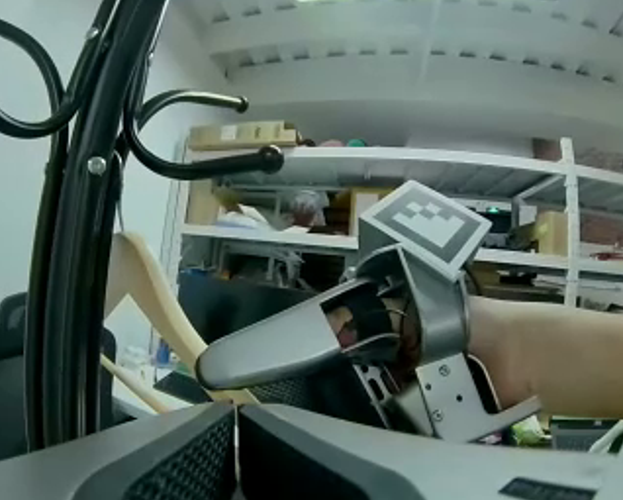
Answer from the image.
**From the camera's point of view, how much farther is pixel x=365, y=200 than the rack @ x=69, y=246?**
1547 mm

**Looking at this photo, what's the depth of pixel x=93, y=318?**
160 mm

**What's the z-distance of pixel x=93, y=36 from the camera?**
142 mm

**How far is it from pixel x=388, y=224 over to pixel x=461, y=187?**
1818 mm

